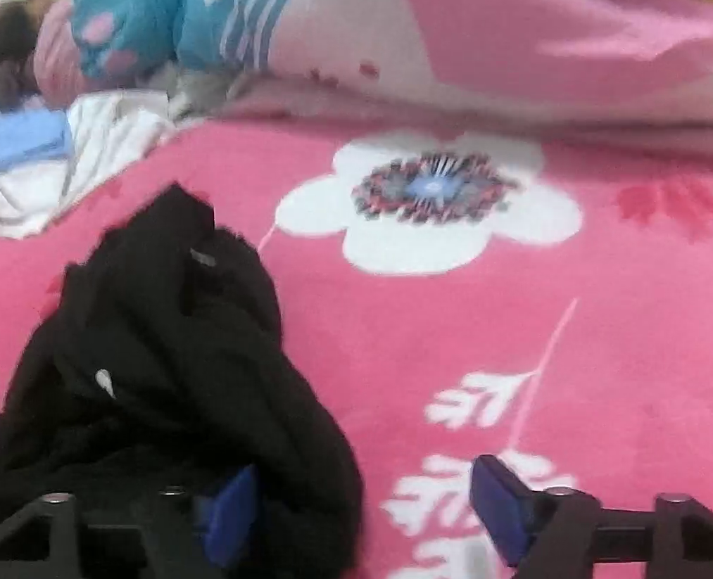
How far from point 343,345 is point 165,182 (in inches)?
13.56

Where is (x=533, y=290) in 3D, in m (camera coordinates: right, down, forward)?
(0.102, -0.001, 0.294)

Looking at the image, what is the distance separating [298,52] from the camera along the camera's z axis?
494 mm

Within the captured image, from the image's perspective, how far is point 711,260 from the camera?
301 mm

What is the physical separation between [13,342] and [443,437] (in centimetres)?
30.8

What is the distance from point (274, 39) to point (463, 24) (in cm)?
21.3

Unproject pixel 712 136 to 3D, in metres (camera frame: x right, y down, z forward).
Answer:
(0.331, -0.154, 0.399)

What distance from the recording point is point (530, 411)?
0.219 meters

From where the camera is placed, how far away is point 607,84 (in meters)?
0.365

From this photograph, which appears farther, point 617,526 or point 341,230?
point 341,230

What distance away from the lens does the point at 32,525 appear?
7.0 centimetres

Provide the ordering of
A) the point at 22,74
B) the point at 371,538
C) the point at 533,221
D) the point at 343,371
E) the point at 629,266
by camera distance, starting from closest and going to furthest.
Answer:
1. the point at 371,538
2. the point at 343,371
3. the point at 629,266
4. the point at 533,221
5. the point at 22,74

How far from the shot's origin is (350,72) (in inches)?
18.85

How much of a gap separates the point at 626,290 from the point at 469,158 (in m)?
0.216

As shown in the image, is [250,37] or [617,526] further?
[250,37]

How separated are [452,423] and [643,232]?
22.4 centimetres

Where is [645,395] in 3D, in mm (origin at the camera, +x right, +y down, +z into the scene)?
(135, 47, 216)

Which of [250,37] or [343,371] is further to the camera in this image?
[250,37]

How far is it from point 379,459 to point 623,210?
28.2cm

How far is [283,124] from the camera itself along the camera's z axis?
59.1 centimetres

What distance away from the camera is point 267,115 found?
618 mm

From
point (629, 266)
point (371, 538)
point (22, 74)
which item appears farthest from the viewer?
point (22, 74)

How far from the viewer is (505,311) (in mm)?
280
